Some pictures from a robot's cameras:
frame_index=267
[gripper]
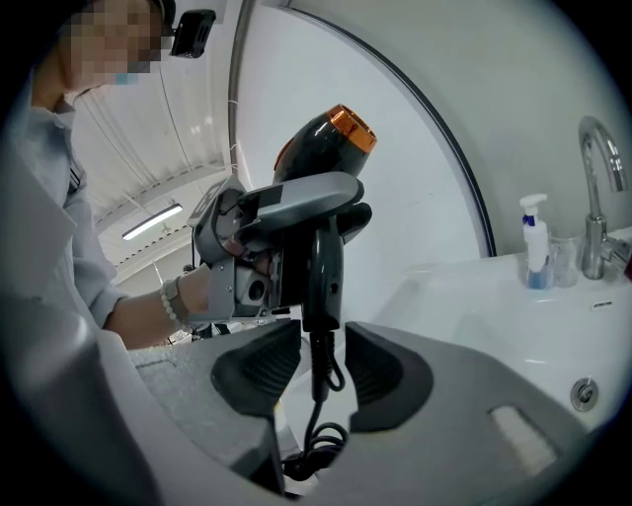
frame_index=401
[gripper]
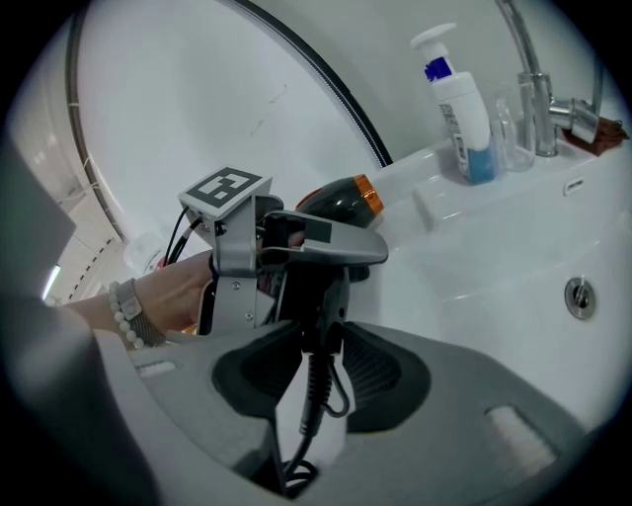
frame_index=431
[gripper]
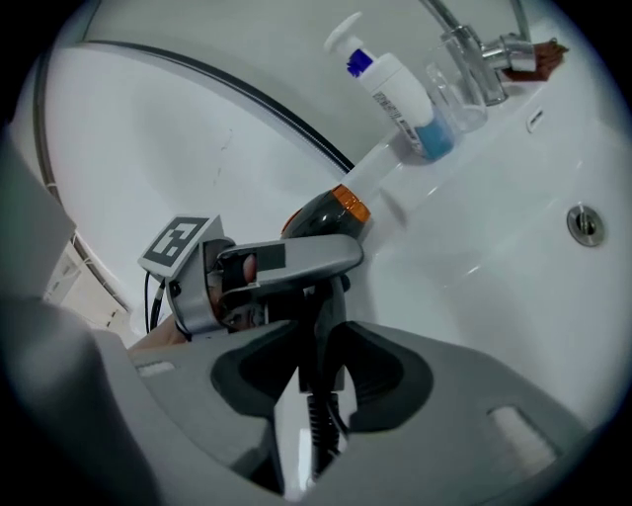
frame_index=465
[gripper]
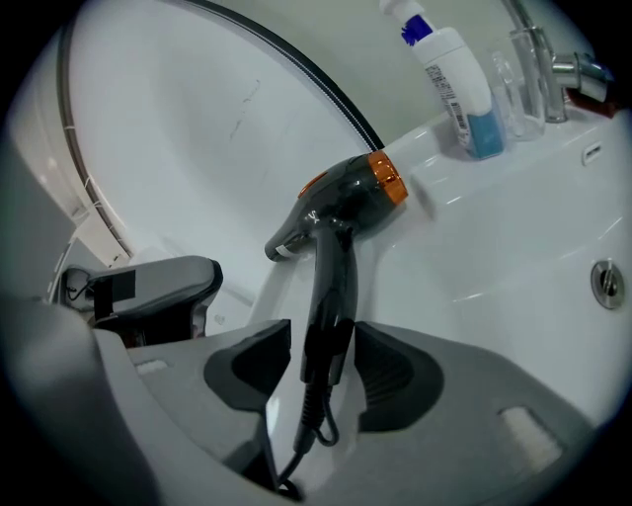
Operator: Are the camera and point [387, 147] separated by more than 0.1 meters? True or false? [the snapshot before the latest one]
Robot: true
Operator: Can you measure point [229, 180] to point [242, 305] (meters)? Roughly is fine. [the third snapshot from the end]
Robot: 0.10
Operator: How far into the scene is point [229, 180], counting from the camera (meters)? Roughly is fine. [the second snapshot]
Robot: 0.11
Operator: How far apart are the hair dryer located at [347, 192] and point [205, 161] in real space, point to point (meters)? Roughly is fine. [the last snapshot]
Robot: 0.33
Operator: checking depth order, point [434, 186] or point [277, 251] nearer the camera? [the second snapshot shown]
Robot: point [277, 251]
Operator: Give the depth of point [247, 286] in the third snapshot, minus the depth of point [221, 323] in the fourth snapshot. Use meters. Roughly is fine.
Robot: -0.65
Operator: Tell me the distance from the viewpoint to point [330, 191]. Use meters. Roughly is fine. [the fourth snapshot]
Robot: 0.13
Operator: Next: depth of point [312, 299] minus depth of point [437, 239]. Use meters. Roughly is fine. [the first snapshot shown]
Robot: -0.25
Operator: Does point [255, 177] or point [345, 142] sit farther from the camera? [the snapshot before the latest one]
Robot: point [345, 142]
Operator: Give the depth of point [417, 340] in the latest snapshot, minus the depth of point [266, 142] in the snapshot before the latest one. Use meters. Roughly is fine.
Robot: -0.14
